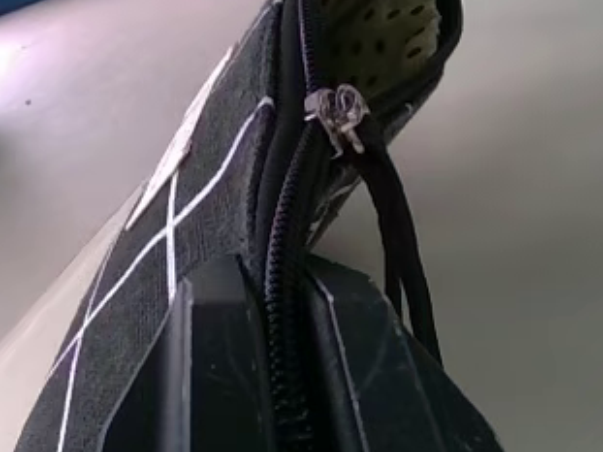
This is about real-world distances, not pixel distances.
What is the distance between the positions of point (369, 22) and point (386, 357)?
0.312 ft

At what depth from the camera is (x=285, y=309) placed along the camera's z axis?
0.08 metres

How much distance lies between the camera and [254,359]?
7.0 centimetres

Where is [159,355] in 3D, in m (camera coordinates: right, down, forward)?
(-0.014, 0.012, 0.072)

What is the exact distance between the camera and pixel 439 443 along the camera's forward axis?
66 mm

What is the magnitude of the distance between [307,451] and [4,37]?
0.54 meters

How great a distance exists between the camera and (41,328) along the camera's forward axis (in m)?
0.24

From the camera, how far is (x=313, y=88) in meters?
0.11

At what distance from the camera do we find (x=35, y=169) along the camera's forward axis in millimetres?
342

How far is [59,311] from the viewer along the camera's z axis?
0.24 m

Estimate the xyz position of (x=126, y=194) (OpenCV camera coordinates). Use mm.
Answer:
(-69, -12, 298)

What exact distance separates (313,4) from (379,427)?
0.280 feet

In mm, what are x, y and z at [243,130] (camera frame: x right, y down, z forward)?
(-9, -15, 120)

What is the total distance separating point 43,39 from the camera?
506 millimetres

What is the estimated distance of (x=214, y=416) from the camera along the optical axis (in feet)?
0.21
